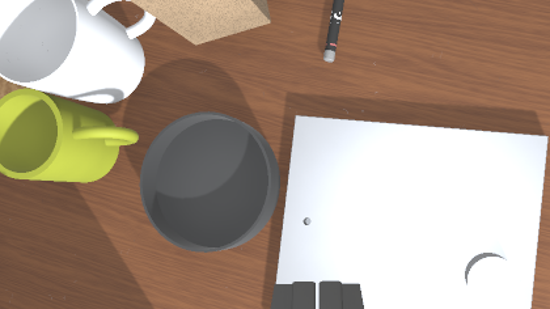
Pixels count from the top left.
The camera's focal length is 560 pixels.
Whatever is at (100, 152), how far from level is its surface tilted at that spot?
Around 89°.
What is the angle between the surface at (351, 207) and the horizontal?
Around 0°.
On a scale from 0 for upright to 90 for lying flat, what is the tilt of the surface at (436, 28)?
Around 90°.
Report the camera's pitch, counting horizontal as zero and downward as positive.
Around 72°.
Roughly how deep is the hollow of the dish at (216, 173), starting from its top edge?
Around 2.4 centimeters.
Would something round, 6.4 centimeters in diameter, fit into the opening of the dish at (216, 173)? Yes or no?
Yes.
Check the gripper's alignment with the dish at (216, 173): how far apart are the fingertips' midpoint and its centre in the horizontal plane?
Around 16.7 centimeters.
